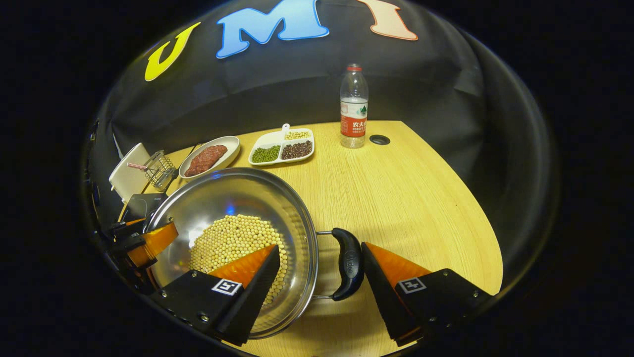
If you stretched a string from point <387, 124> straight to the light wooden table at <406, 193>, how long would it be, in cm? 32.6 centimetres.
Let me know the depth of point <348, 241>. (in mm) 132 millimetres.
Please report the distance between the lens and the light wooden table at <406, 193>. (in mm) 239 millimetres.
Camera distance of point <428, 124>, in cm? 43.7 centimetres.
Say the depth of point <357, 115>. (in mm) 295 millimetres.
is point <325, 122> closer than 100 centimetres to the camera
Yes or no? Yes.
